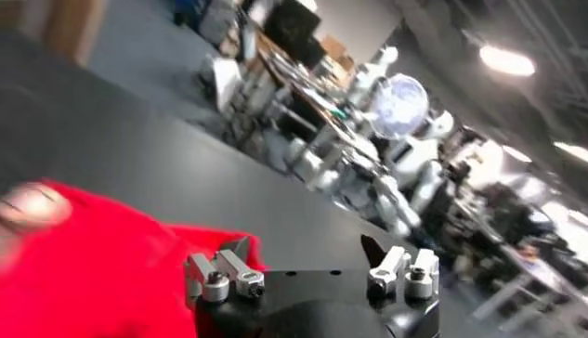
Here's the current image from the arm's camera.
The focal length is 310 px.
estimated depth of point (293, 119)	13.2 ft
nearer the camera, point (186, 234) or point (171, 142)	Point (186, 234)
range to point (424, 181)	6.1 ft
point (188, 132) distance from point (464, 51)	22.6 ft
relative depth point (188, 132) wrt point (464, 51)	-17.8 ft
